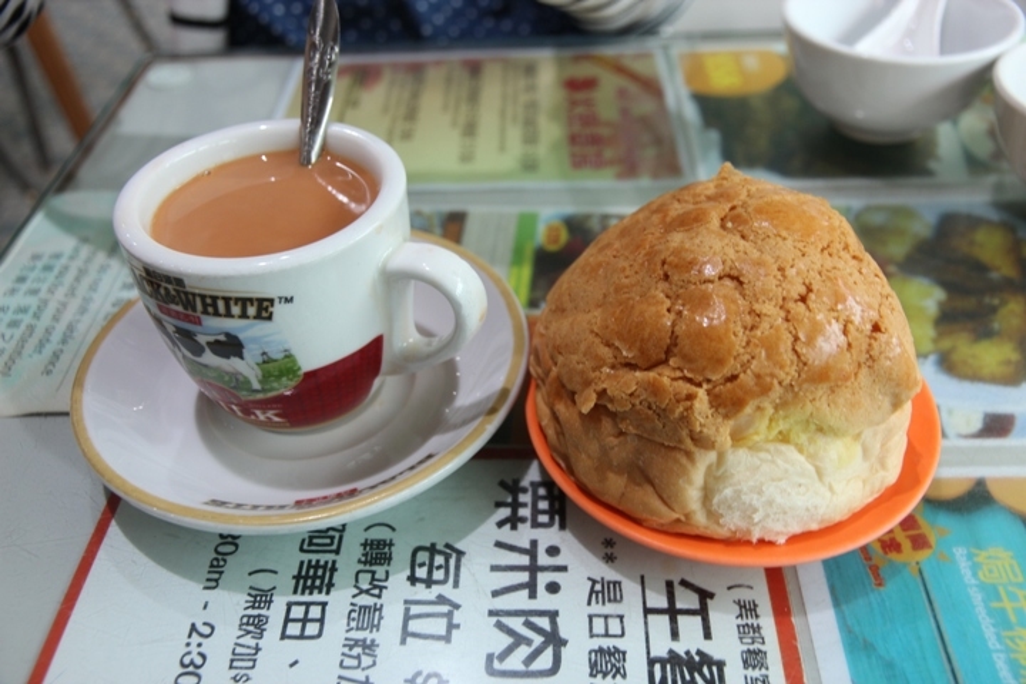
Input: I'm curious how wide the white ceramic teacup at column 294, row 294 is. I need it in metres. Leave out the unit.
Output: 0.094
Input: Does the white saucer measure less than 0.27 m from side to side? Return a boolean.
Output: True
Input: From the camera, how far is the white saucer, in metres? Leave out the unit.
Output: 0.349
